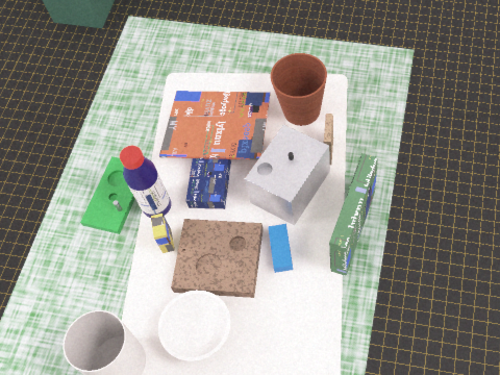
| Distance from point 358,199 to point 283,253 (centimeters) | 14.2 |
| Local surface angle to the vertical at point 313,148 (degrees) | 90 |
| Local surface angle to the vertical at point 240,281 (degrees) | 90 |
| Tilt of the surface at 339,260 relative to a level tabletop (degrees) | 90 |
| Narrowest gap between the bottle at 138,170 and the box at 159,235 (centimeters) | 2.5 |
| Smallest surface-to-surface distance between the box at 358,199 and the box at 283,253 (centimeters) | 5.4 |
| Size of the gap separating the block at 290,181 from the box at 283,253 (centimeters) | 1.0 |
